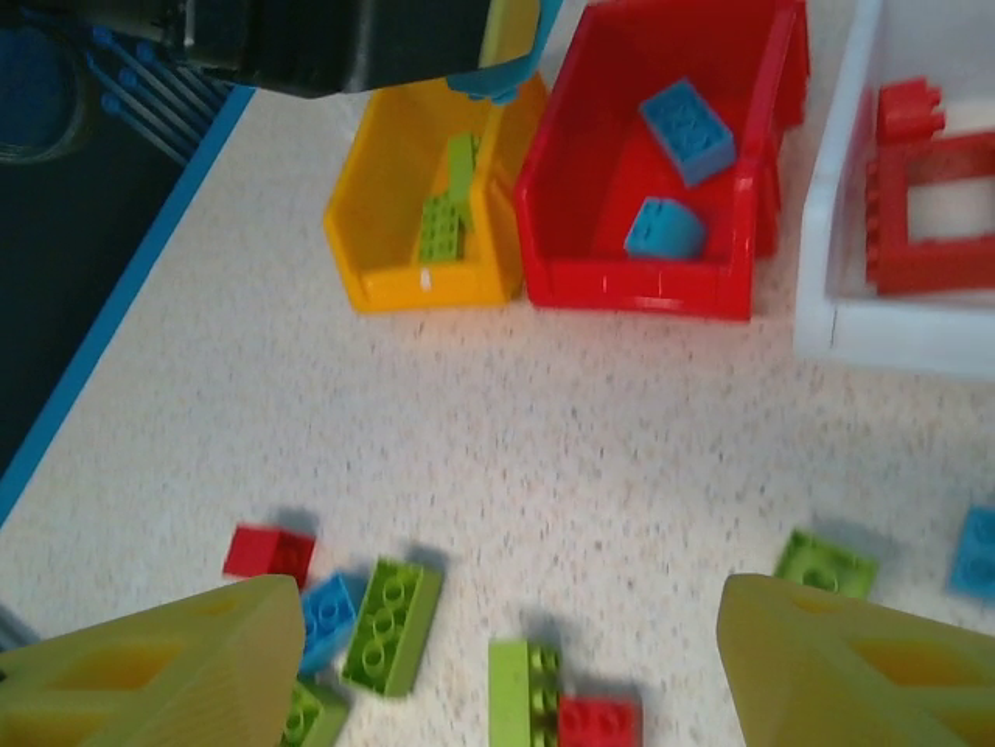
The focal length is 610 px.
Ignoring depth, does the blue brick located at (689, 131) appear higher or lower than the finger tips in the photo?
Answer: higher
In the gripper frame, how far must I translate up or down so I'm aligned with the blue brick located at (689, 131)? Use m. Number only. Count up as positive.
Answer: 0.05
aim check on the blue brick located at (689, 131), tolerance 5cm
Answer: nope
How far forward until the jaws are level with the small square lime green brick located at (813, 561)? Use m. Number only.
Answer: 0.11
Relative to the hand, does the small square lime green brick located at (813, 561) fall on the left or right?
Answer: right
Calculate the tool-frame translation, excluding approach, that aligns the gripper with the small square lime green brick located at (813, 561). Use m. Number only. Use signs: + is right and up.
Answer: 0.12, -0.10
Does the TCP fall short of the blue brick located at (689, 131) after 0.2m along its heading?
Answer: yep
